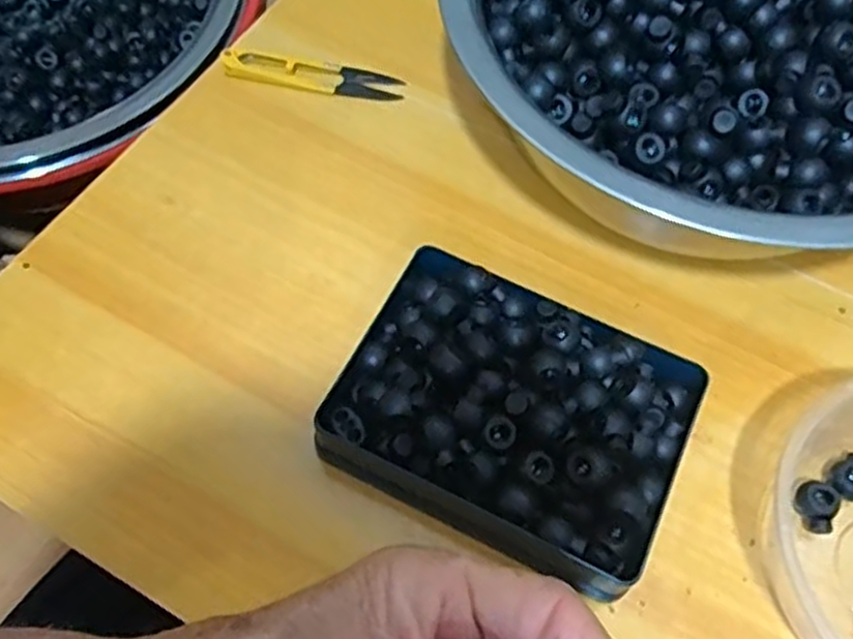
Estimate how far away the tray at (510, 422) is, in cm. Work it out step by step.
Edge pixels: (359, 344), (667, 498)
Real span ≈ 15.2 cm
Span in pixels = sqrt((667 - 359)^2 + (498 - 344)^2) = 344 px
Focal length ≈ 770 px
Distance from the camera = focal length * real span / span in pixels = 770 * 15.2 / 344 = 34.0 cm
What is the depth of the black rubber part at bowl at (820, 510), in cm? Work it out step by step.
Edge pixels: (817, 480), (817, 534)
Real span ≈ 2.4 cm
Span in pixels = 534 - 480 = 54 px
Distance from the camera = focal length * real span / span in pixels = 770 * 2.4 / 54 = 34.2 cm
